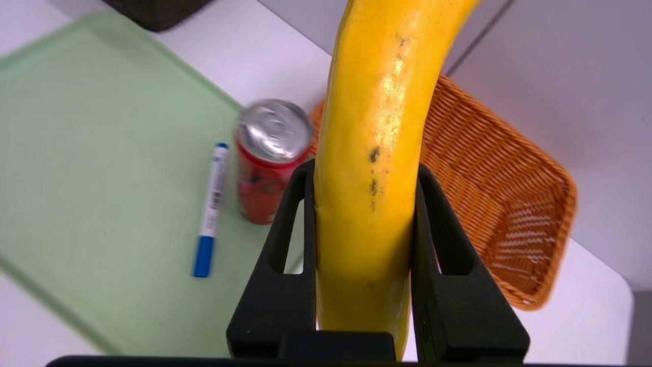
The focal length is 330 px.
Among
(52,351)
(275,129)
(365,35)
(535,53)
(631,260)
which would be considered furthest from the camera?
(631,260)

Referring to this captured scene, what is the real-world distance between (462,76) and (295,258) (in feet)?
0.946

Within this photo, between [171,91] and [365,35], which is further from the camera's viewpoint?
[171,91]

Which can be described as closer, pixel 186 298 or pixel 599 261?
pixel 186 298

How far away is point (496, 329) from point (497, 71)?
14.59 inches

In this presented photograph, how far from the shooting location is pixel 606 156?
1.190ft

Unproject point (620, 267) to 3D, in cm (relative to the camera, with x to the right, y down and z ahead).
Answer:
(41.2, 11.5, 46.2)

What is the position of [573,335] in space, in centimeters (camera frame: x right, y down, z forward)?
(30.8, 18.8, 41.1)

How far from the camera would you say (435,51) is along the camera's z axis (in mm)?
82

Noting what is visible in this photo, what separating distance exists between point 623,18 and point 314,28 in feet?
1.129

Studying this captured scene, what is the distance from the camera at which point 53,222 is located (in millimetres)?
306

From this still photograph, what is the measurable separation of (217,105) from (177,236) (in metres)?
0.166

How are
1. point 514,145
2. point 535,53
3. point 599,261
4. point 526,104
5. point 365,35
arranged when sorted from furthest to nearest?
point 599,261 > point 514,145 > point 526,104 > point 535,53 > point 365,35

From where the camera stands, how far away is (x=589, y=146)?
0.364 metres

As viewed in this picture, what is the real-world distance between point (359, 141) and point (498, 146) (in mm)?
385

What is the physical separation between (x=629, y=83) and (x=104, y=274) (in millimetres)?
513

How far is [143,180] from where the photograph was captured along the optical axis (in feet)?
1.126

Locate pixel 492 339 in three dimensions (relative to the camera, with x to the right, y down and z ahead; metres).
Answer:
(0.031, 0.029, 0.063)

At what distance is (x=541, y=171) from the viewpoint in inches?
15.76

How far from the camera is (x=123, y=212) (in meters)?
0.326

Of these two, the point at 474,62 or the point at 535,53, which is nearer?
the point at 535,53

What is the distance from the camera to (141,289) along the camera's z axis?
0.304 metres

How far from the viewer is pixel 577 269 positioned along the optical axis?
456 mm
